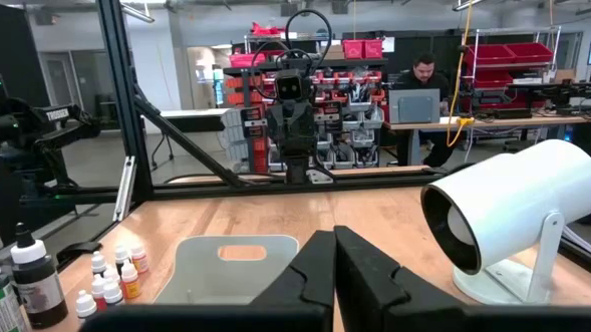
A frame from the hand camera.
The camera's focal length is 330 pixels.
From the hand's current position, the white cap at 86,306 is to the left.
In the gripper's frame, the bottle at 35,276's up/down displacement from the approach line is 6 inches down.
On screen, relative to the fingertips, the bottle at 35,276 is lower.
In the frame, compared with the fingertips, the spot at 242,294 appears lower.
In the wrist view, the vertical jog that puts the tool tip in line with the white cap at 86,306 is 7 inches down.
